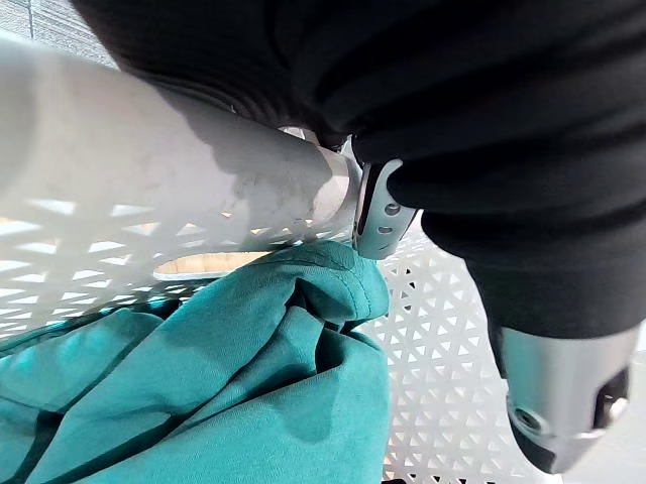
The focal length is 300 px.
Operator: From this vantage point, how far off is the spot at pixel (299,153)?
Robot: Estimated at 0.08 metres.
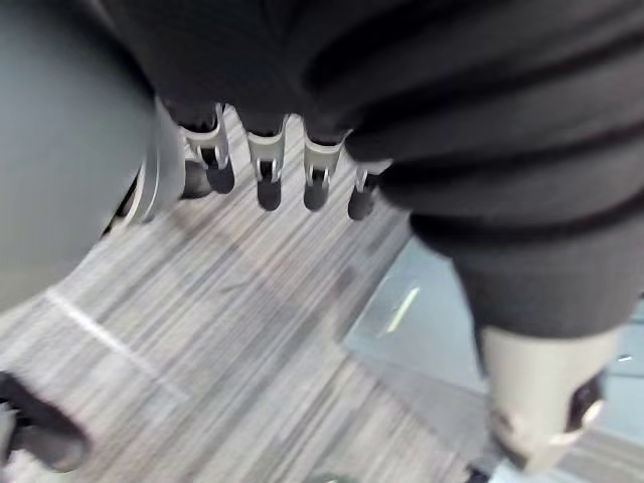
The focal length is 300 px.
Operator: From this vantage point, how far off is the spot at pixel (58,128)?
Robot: Estimated at 0.10 metres.
